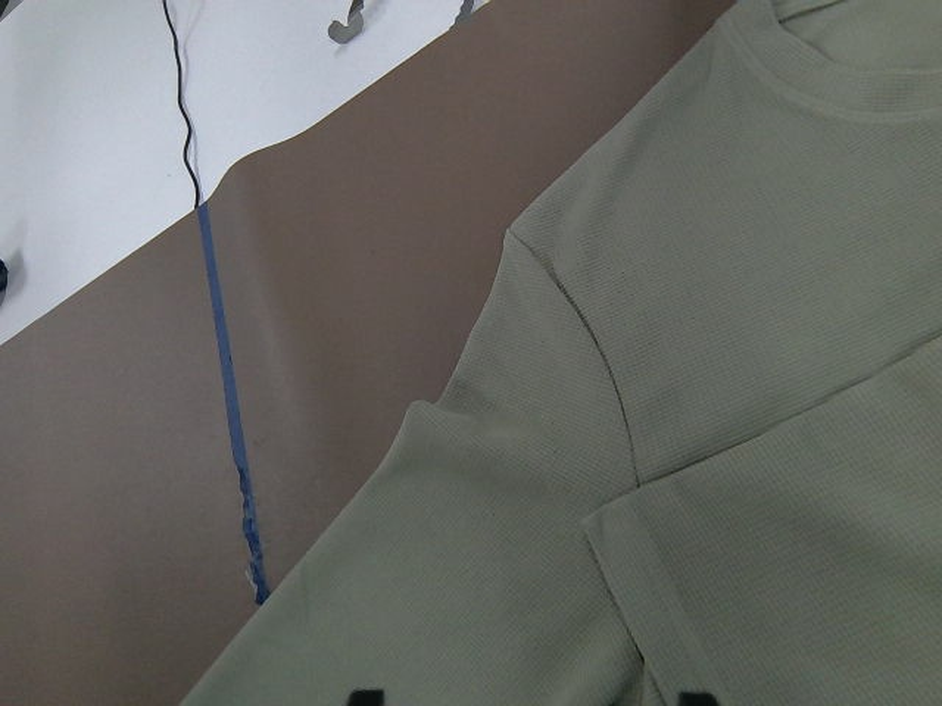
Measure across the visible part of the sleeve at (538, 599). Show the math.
True size ≈ 15.8 cm
Endpoints: (367, 481), (641, 670)
Apparent size = √((641 - 367)² + (670 - 481)²) = 333 px
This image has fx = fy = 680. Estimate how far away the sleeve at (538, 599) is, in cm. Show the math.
Distance = focal length × true size / apparent size = 680 × 15.8 / 333 = 32.3 cm
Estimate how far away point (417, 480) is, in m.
0.34
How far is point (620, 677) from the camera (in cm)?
27.3
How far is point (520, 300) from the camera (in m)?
0.34
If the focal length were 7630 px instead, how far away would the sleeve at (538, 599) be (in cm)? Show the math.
Distance = focal length × true size / apparent size = 7630 × 15.8 / 333 = 362.0 cm
